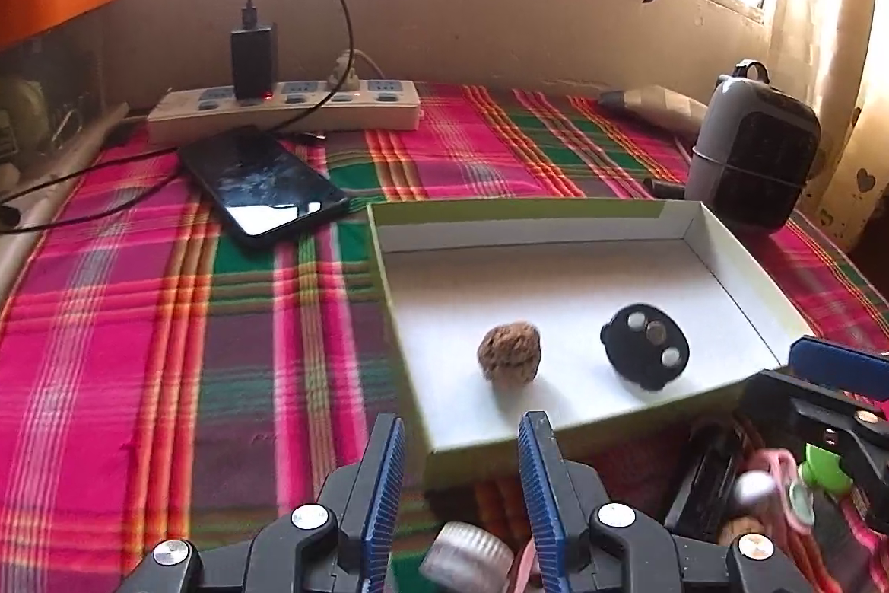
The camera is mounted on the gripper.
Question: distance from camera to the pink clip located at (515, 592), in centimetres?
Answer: 13.3 centimetres

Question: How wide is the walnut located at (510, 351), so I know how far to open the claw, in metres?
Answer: 0.028 metres

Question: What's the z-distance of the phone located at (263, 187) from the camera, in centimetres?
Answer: 28.8 centimetres

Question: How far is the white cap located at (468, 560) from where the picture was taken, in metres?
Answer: 0.133 metres

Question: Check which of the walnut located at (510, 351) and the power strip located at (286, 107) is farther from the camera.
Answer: the power strip

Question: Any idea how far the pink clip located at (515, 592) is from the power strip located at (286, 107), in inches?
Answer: 15.2 inches

